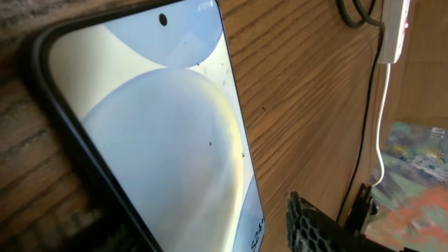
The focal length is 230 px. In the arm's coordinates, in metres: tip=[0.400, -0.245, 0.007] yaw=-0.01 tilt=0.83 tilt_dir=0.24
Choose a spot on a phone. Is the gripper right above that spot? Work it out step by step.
Phone: at (129, 72)
Going straight down, the gripper lands at: (187, 186)
Offset right in the image ≈ -0.026 m
Offset up in the image ≈ 0.055 m
Image right, in the arm's axes = (cos(yaw), sin(yaw)) = (cos(-0.01), sin(-0.01)) = (1.000, -0.010)
Image up, in the arm's axes = (-sin(yaw), cos(yaw)) = (0.010, 1.000)
Move = offset right × image right + offset up × image up = -0.026 × (1.000, -0.010) + 0.055 × (0.010, 1.000) = (-0.025, 0.055) m
Target = tip + move = (0.400, -0.245) + (-0.025, 0.055) = (0.375, -0.190) m
Length of the move = √((-0.025)² + 0.055²) = 0.060 m
Lined up (within 0.02 m)? 0.060 ≥ 0.02, so no
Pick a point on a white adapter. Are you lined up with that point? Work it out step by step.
White adapter: at (394, 45)
Going straight down, the gripper lands at: (187, 186)
Offset right in the image ≈ 0.387 m
Offset up in the image ≈ 0.086 m
Image right, in the arm's axes = (cos(yaw), sin(yaw)) = (cos(-0.01), sin(-0.01)) = (1.000, -0.010)
Image up, in the arm's axes = (-sin(yaw), cos(yaw)) = (0.010, 1.000)
Move = offset right × image right + offset up × image up = 0.387 × (1.000, -0.010) + 0.086 × (0.010, 1.000) = (0.388, 0.082) m
Target = tip + move = (0.400, -0.245) + (0.388, 0.082) = (0.788, -0.163) m
Length of the move = √(0.388² + 0.082²) = 0.397 m
Lined up (within 0.02 m)? 0.397 ≥ 0.02, so no
